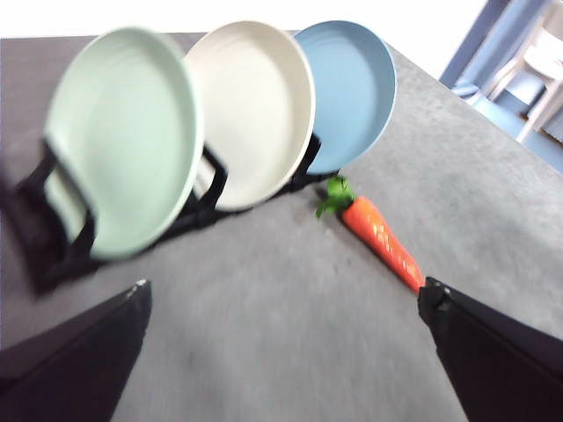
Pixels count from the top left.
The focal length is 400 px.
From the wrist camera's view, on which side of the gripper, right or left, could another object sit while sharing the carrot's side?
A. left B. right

B

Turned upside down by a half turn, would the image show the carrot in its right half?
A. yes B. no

B

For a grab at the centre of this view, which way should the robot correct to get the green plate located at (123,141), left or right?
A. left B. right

A

